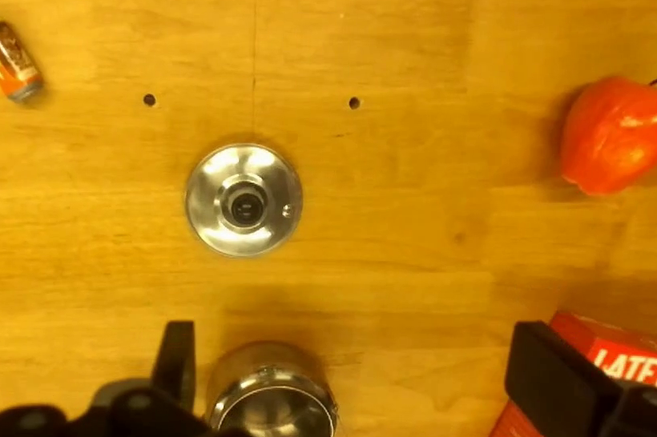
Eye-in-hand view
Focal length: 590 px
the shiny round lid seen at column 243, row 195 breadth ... 93 millimetres.
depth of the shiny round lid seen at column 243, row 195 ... 464 millimetres.
